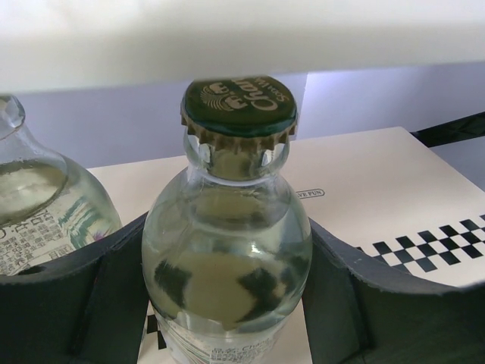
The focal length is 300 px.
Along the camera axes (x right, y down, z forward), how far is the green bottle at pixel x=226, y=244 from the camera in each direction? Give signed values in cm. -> (-0.5, 1.8, 9.1)
